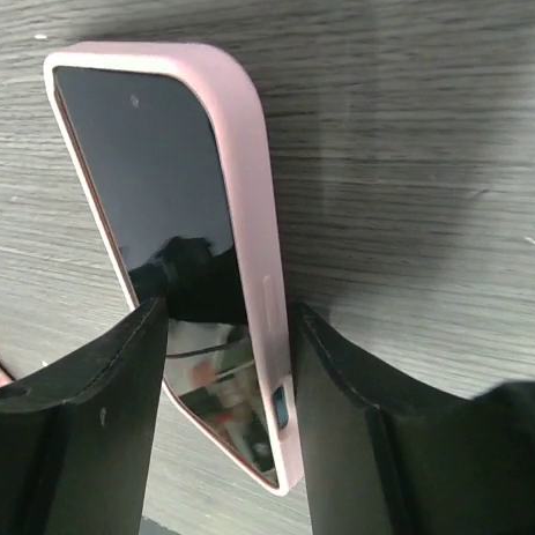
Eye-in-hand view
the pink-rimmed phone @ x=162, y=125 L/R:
Left
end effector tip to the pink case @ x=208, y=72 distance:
3 inches
